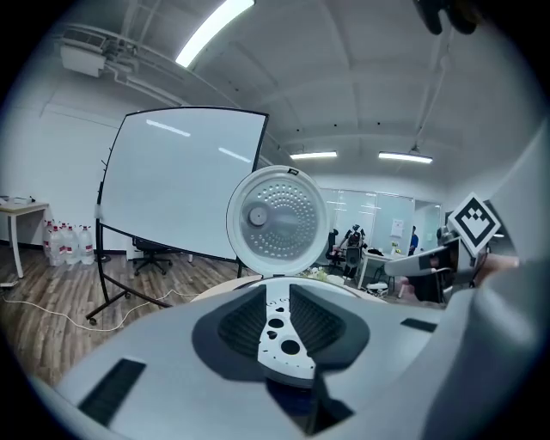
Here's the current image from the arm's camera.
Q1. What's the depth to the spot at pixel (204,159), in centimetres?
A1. 61.9cm

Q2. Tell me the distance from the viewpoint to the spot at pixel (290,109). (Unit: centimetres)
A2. 254.5cm

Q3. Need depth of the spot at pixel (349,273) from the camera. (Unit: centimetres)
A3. 288.6cm

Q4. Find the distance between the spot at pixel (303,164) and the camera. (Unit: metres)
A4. 4.369m

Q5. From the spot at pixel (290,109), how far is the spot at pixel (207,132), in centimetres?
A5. 303.4cm

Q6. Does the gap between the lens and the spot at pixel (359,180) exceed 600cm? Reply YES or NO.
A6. NO

